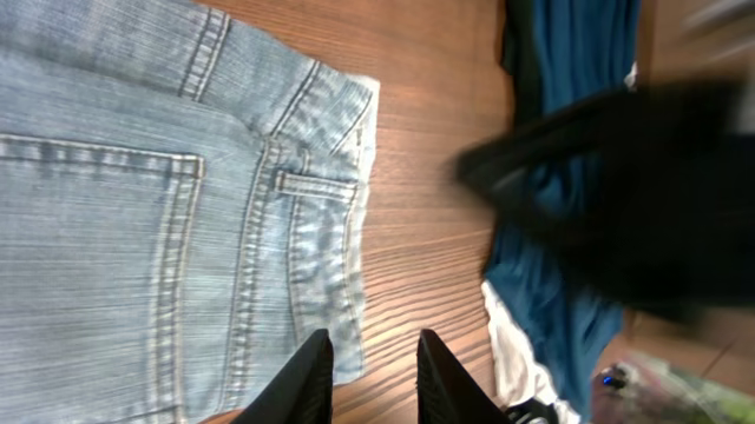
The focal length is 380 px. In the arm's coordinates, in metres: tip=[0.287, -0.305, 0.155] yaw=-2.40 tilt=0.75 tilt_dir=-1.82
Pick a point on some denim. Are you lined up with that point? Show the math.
Denim: at (186, 136)
Going straight down, the gripper lands at: (204, 253)
Error right in the image ~ -0.008 m
Error up in the image ~ 0.067 m
Image right, in the arm's axes = (cos(yaw), sin(yaw)) = (cos(-2.40), sin(-2.40)) = (-0.737, -0.675)
Image up, in the arm's axes = (-sin(yaw), cos(yaw)) = (0.675, -0.737)
Move = error right * image right + error up * image up = -0.008 * (-0.737, -0.675) + 0.067 * (0.675, -0.737) = (0.051, -0.044) m
Goal = tip + move = (0.287, -0.305) + (0.051, -0.044) = (0.338, -0.349) m
Distance to move = sqrt(0.051**2 + (-0.044)**2) = 0.067 m
Lined up (within 0.02 m)? 0.067 >= 0.02, so no
